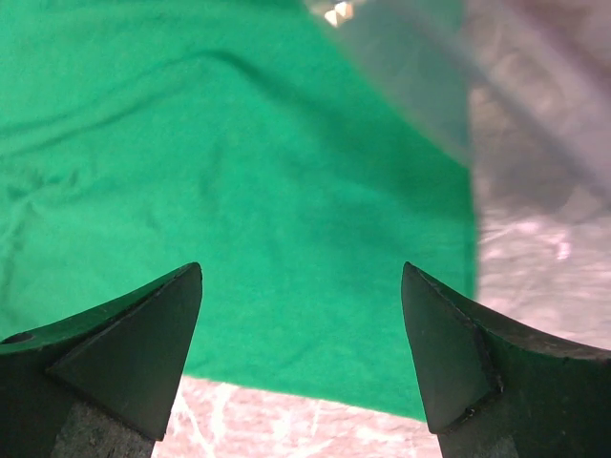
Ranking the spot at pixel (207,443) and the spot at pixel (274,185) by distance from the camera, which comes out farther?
The spot at pixel (207,443)
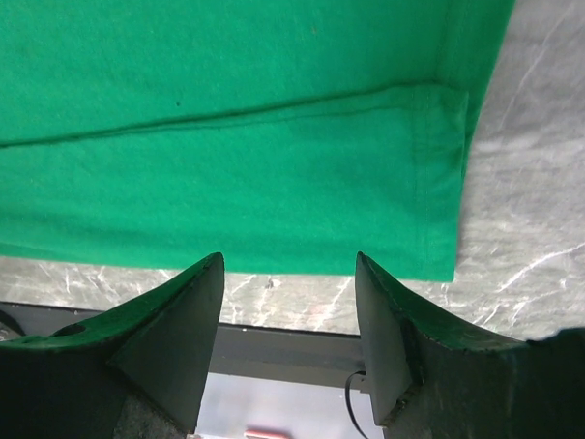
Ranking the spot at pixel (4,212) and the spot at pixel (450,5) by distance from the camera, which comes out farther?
The spot at pixel (4,212)
